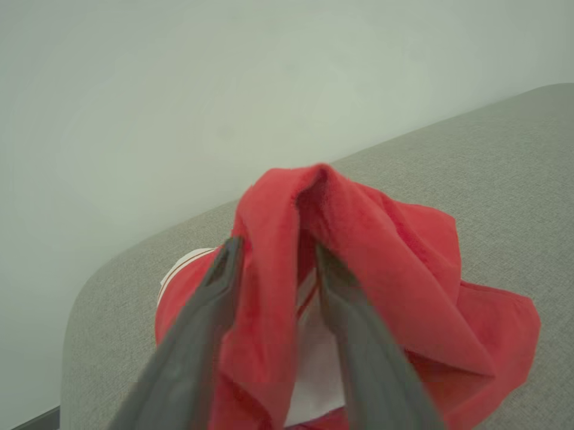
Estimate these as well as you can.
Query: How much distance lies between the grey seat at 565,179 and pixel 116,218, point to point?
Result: about 49.1 centimetres
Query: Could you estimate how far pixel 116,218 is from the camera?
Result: about 38.3 centimetres
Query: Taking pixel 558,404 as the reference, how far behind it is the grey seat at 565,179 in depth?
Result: about 13.1 centimetres
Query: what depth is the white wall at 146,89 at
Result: about 32.9 centimetres
